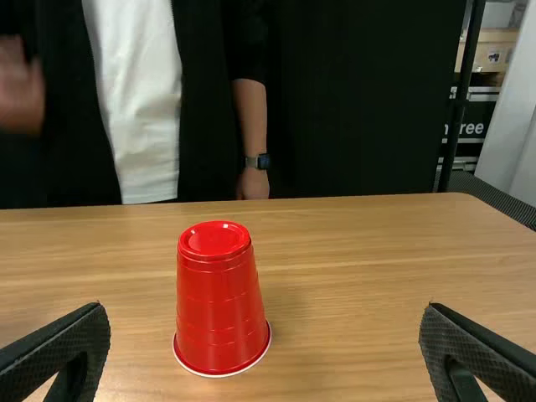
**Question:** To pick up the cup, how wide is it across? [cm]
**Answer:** 7.2 cm

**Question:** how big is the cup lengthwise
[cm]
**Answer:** 13.4 cm

